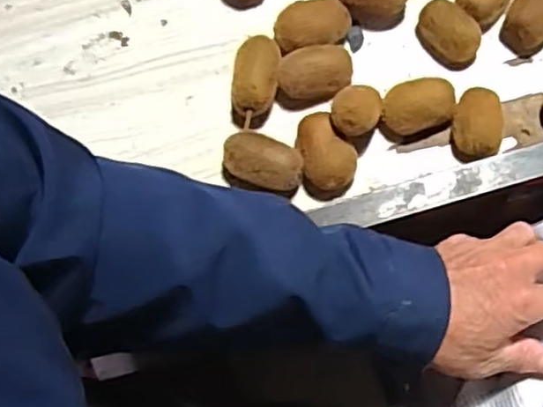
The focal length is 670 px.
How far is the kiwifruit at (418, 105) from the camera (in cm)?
62.1
